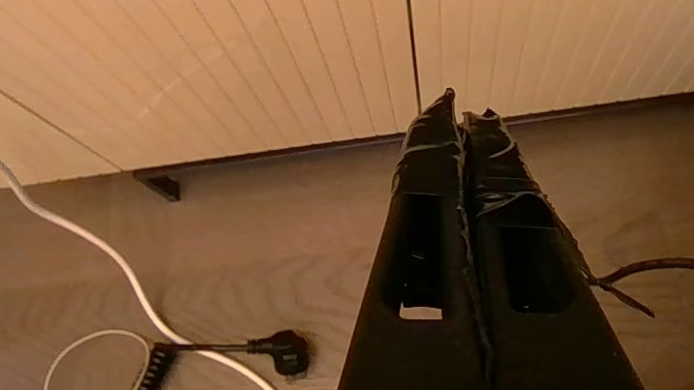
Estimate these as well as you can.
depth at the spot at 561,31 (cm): 44.2
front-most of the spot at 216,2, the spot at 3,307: spot at 216,2
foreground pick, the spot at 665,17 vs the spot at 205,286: spot at 665,17
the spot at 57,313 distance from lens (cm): 74.4
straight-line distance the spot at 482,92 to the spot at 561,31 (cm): 9.6
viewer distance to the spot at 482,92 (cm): 52.2
